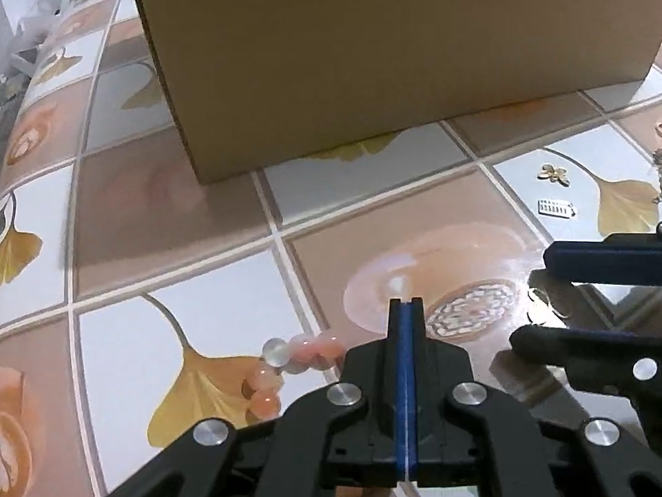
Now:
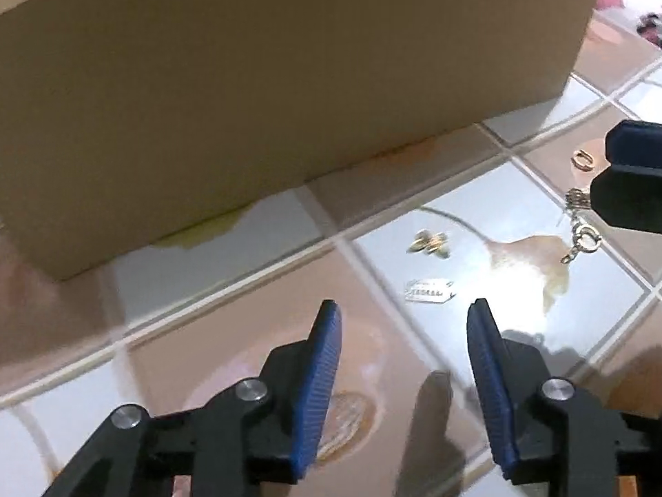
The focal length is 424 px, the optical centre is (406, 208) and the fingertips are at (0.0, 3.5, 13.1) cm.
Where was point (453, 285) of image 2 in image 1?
[574, 206]
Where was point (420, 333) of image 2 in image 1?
[551, 238]
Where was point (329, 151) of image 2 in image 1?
[459, 98]
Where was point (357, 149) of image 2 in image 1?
[482, 99]
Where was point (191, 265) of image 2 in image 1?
[349, 174]
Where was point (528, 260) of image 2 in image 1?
[628, 197]
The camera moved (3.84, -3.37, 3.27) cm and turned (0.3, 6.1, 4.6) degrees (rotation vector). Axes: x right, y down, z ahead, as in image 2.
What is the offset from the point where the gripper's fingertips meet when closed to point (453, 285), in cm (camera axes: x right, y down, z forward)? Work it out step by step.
Same point in image 1: (574, 206)
Lens distortion: small
Corrected for the turn = (574, 206) rotated by (-0.3, -6.1, -4.6) degrees = (523, 197)
Parallax in y = 197 - 285 = -88 px
Pixels from centre = 197 - 208 = -11 px
Depth = (focal length * move down - pixels from centre * move ahead) / parallax = (424 * (-3.37) - (-11) * 3.27) / (-88) = (-1428.88 - (-35.97)) / (-88) = -1392.91 / (-88) = 15.8 cm
Right of the camera = (x - centre x) * depth / focal length = (453 - 406) * 15.8 / 424 = 1.8 cm
Down from the camera = (y - centre y) * depth / focal length = (285 - 208) * 15.8 / 424 = 2.9 cm
From the fingertips = (right, down, depth) - fingertips = (1.8, 2.9, 15.8) - (0.0, 3.5, 13.1) = (1.8, -0.6, 2.7) cm
Between the fingers? no
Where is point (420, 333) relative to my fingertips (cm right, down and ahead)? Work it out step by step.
Same point in image 1: (551, 238)
Lens distortion: small
Corrected for the turn = (551, 238) rotated by (-0.3, -6.1, -4.6) degrees = (504, 230)
Parallax in y = 230 - 333 = -103 px
Pixels from centre = 230 - 208 = 22 px
Depth = (focal length * move down - pixels from centre * move ahead) / parallax = (424 * (-3.37) - 22 * 3.27) / (-103) = (-1428.88 - 71.94) / (-103) = -1500.82 / (-103) = 14.6 cm
Right of the camera = (x - centre x) * depth / focal length = (420 - 406) * 14.6 / 424 = 0.5 cm
Down from the camera = (y - centre y) * depth / focal length = (333 - 208) * 14.6 / 424 = 4.3 cm
From the fingertips = (right, down, depth) - fingertips = (0.5, 4.3, 14.6) - (0.0, 3.5, 13.1) = (0.5, 0.8, 1.5) cm
Between the fingers? maybe
